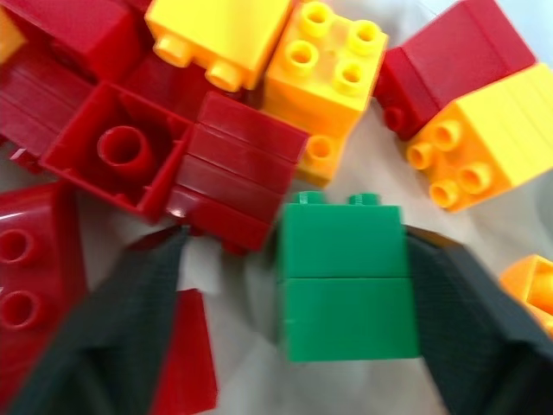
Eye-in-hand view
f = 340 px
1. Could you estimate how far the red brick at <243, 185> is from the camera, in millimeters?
94 millimeters.
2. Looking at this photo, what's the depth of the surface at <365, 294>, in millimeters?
87 millimeters.
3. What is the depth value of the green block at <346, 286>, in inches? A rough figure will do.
3 inches.
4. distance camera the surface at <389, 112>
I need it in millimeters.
123 millimeters.
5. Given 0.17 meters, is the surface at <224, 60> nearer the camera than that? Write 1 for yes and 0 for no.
1
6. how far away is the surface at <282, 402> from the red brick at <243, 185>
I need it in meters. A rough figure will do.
0.06 meters.
